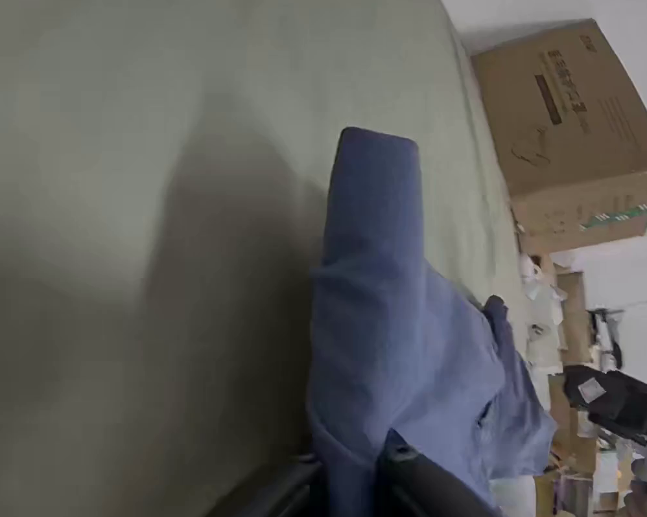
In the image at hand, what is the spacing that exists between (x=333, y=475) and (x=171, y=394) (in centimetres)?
5.0

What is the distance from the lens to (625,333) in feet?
7.757

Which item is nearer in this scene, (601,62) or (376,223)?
(376,223)

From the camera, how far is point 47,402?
6.7cm

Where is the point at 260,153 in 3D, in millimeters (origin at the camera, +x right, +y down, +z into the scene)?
(-26, -43, 147)

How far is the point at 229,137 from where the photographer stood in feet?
0.440

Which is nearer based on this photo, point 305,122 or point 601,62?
point 305,122

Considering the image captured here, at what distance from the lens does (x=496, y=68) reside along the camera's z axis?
105.2 cm

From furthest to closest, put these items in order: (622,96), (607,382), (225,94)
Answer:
(622,96), (607,382), (225,94)

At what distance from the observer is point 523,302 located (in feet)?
2.589

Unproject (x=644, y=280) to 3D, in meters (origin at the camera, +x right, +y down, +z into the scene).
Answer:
(2.520, 0.139, 2.166)

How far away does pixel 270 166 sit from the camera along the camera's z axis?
0.151 m

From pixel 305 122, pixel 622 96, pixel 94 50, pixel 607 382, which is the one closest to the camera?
pixel 94 50

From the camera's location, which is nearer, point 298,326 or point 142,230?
point 142,230

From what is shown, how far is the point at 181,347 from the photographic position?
0.102 metres

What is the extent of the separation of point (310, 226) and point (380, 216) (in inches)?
2.24

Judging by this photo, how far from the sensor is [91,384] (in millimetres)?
77

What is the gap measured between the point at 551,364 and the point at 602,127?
0.686m

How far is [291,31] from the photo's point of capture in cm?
18.4

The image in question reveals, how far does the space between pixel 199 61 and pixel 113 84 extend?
0.137ft

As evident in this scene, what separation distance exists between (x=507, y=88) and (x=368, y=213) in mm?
1194

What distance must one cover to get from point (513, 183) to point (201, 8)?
993 millimetres

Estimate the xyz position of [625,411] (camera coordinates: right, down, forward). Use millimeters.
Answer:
(256, 128, 225)
